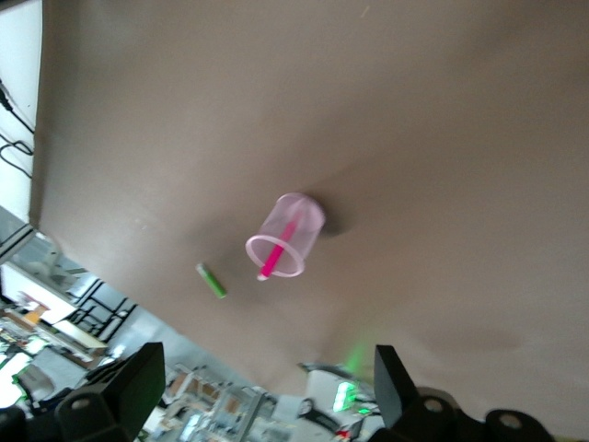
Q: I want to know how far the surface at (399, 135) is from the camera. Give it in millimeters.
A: 394 mm.
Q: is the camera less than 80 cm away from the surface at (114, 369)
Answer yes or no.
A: Yes.
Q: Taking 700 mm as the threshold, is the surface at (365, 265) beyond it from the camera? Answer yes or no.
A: No.
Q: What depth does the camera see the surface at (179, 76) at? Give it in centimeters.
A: 46.8 cm.
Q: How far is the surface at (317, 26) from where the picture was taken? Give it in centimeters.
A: 34.7 cm.
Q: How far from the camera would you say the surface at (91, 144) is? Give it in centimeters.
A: 68.5 cm.
